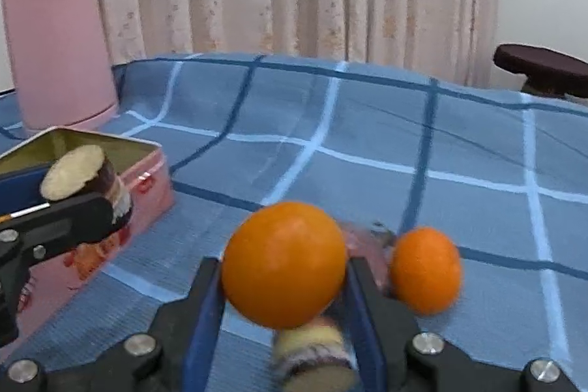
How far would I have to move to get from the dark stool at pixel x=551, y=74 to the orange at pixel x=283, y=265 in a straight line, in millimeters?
roughly 2012 mm
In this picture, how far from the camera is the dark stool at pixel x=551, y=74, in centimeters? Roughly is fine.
roughly 156 cm
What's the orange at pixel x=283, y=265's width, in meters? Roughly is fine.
roughly 0.04 m
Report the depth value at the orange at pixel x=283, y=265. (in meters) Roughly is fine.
roughly 0.10 m
